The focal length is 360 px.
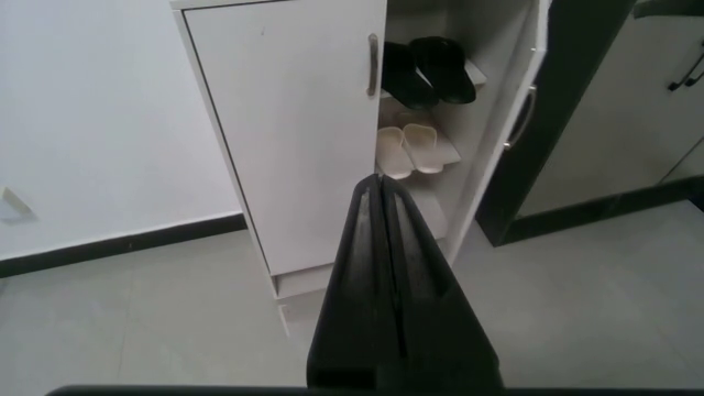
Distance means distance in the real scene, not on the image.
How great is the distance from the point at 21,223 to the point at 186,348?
0.60m

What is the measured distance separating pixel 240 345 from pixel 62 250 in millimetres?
665

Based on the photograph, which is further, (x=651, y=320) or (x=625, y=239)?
(x=625, y=239)

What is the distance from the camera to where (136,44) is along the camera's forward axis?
2.540ft

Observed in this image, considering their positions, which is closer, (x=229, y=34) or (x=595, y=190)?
(x=229, y=34)

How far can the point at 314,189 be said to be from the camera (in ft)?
2.58

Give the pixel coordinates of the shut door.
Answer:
[297, 131]

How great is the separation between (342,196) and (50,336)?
3.275 feet

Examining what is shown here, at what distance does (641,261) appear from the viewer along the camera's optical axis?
1.26 metres

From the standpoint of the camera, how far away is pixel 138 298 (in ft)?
3.75

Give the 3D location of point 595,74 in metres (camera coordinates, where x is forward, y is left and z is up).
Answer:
(0.769, -0.532, 0.272)

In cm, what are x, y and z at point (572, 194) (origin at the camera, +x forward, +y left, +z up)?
(113.1, -70.8, 2.0)

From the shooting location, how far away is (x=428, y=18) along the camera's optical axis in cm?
90.5

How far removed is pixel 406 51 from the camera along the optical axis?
803 mm

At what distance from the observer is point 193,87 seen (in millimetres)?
863

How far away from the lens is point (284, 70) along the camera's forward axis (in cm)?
55.8

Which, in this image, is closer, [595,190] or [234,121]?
[234,121]

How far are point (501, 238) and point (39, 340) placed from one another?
1471 mm
